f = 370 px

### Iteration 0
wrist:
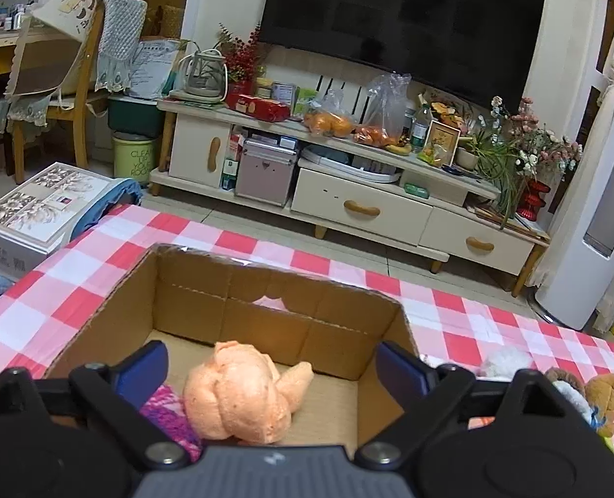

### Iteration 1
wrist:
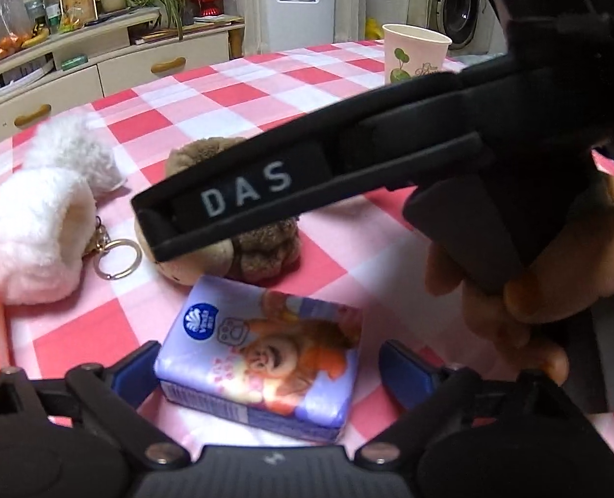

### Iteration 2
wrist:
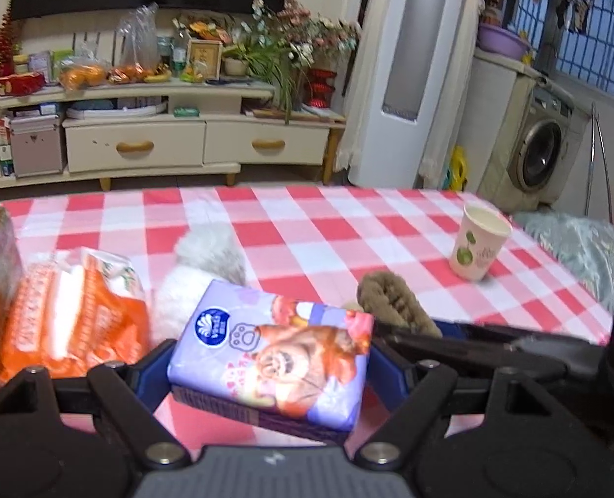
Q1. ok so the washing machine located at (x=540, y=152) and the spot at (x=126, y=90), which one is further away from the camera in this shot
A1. the washing machine located at (x=540, y=152)

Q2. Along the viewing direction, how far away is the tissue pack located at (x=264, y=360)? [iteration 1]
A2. ~12 cm

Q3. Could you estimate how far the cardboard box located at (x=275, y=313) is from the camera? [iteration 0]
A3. ~28 cm

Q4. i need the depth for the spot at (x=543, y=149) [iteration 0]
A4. ~128 cm

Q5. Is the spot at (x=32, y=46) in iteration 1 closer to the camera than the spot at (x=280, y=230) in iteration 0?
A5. yes

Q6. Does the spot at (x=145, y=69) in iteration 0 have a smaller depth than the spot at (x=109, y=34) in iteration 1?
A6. no

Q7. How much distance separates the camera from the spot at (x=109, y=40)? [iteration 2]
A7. ~109 cm

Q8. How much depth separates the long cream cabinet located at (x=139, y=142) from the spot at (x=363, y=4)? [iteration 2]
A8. ~26 cm

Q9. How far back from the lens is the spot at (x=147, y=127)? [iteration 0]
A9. ~132 cm

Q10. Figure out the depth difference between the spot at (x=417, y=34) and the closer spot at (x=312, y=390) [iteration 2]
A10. ~112 cm

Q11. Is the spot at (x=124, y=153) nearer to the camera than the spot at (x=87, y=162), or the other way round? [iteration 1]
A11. the spot at (x=87, y=162)

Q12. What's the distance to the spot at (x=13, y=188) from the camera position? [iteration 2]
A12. ~103 cm

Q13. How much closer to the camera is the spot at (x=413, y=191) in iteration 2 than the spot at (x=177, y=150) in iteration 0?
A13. 67 cm

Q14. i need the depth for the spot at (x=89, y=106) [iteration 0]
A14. ~118 cm

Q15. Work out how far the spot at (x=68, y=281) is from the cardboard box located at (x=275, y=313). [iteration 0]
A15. ~23 cm

